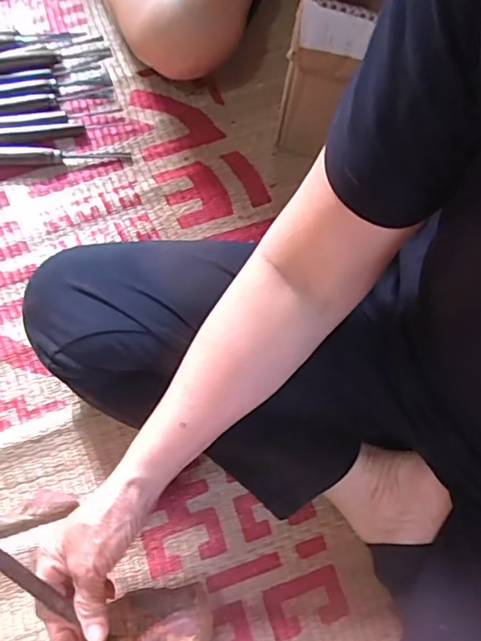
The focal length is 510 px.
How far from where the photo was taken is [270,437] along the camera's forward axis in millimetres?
437

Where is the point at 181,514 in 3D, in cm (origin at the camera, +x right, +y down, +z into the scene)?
(-5.8, 18.6, 47.5)

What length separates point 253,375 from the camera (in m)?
0.369

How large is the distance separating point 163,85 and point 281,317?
1.435 feet

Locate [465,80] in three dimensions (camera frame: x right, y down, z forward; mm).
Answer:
(83, -89, 208)

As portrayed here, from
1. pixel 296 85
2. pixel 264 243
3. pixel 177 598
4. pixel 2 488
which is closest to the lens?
pixel 264 243

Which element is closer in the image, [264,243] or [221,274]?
[264,243]

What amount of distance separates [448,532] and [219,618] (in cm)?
21.2

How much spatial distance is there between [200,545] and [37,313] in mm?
261

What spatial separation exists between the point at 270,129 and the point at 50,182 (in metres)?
0.273

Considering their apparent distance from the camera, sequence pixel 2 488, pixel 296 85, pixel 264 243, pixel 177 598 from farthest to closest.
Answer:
pixel 296 85, pixel 2 488, pixel 177 598, pixel 264 243

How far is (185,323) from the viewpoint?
0.407 meters

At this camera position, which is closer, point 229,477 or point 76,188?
point 229,477

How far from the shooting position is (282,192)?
61.6 cm

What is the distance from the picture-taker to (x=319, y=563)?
47.6 cm

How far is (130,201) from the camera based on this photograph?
0.590 m

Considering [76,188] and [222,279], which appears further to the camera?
[76,188]

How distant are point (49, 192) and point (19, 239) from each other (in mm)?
68

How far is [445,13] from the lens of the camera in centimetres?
19.9

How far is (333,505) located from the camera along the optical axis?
1.607 ft

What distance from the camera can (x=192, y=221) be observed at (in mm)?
592

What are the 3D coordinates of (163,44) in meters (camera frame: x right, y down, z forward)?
(-0.084, -0.291, 0.552)

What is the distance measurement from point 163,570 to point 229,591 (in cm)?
6.4
